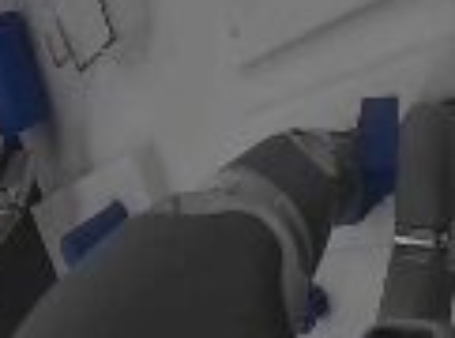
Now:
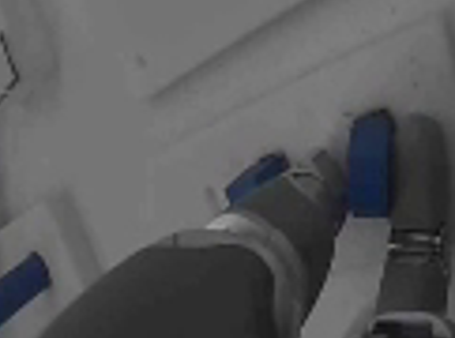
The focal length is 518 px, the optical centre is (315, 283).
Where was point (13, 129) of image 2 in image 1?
[103, 85]
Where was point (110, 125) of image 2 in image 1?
[200, 89]
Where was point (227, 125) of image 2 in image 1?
[314, 99]
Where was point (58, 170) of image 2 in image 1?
[145, 127]
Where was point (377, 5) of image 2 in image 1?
out of view
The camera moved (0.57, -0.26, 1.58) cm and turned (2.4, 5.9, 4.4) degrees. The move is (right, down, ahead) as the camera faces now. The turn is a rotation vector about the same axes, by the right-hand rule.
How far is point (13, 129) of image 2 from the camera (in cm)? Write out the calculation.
In image 1: (103, 85)
Lens distortion: too large to triangulate
Estimated depth ≈ 22.6 cm
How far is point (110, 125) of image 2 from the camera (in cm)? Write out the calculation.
In image 1: (200, 89)
Lens distortion: too large to triangulate
Estimated depth ≈ 19.3 cm
